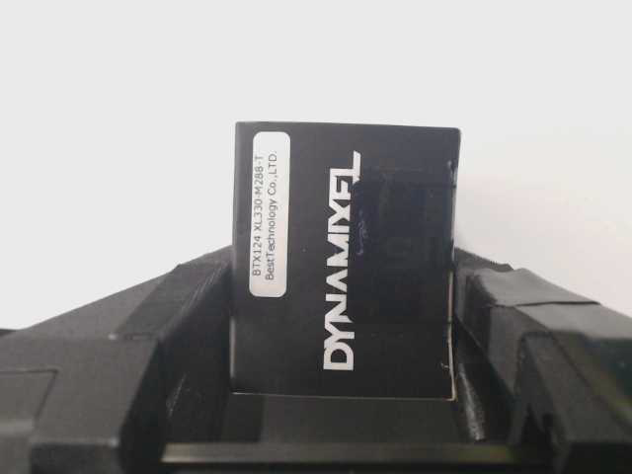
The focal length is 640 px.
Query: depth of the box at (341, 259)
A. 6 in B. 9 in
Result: A. 6 in
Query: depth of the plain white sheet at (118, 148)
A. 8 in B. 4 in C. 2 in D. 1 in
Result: A. 8 in
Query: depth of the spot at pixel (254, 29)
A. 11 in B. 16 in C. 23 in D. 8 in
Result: D. 8 in
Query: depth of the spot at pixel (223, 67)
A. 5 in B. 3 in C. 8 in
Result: C. 8 in
